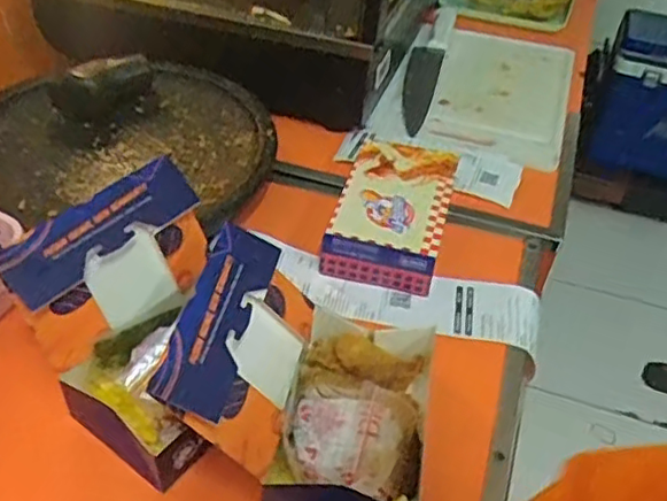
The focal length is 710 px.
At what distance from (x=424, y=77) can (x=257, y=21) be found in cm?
25.5

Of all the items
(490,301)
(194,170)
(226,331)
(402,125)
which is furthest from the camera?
(402,125)

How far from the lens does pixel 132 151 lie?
0.817 m

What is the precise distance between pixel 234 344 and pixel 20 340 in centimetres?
18.0

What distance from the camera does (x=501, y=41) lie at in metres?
1.127

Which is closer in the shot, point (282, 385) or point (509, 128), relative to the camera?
point (282, 385)

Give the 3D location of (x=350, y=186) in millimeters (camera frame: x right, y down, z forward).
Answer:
(18, -66, 731)

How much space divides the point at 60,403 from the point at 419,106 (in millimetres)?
619

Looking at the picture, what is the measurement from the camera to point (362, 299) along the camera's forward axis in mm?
698

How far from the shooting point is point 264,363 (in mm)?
523

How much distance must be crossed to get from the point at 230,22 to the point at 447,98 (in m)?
0.315

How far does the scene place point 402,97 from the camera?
0.957 m

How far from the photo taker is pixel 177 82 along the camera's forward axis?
88.0cm

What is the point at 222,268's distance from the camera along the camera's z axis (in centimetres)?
53.0

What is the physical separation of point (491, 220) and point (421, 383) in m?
0.246

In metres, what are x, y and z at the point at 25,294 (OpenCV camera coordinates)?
(-0.229, 0.033, 0.518)

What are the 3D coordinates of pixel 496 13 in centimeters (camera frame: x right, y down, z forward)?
(27.7, -40.4, 121.5)

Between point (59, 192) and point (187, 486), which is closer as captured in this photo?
point (187, 486)

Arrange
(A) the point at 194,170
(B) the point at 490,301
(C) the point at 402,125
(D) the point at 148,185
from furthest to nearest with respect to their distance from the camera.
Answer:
(C) the point at 402,125 → (A) the point at 194,170 → (B) the point at 490,301 → (D) the point at 148,185

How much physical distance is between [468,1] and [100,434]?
973 mm

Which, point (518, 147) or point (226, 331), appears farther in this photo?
point (518, 147)

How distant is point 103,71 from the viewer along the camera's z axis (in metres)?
0.842

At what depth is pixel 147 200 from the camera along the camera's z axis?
0.586 metres
